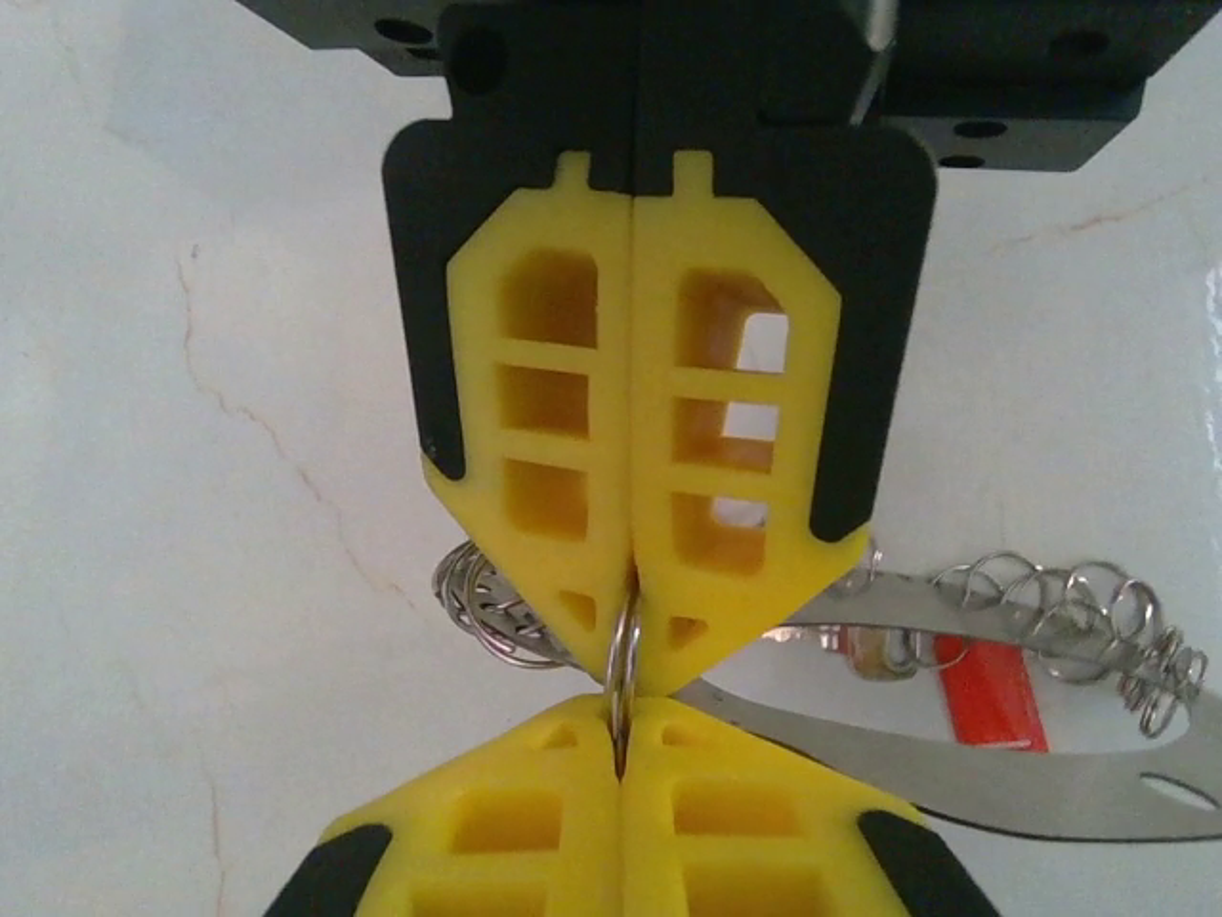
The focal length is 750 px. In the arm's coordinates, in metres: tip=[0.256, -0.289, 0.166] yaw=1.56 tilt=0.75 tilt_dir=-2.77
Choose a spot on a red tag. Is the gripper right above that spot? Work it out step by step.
Red tag: pixel (993, 694)
Spot straight below the gripper: (783, 677)
Gap right in the picture ~ 0.058 m
Gap up in the picture ~ -0.005 m
Picture right, in the arm's axes = (cos(yaw), sin(yaw)) = (cos(1.56), sin(1.56)) = (0.011, 1.000)
Picture up, in the arm's axes = (-sin(yaw), cos(yaw)) = (-1.000, 0.011)
Move = gap right * picture right + gap up * picture up = 0.058 * (0.011, 1.000) + (-0.005) * (-1.000, 0.011) = (0.006, 0.058) m
Target = tip + move = (0.256, -0.289) + (0.006, 0.058) = (0.262, -0.231) m
Length of the move = sqrt(0.006**2 + 0.058**2) = 0.058 m
Lined up (within 0.02 m)? 0.058 >= 0.02, so no
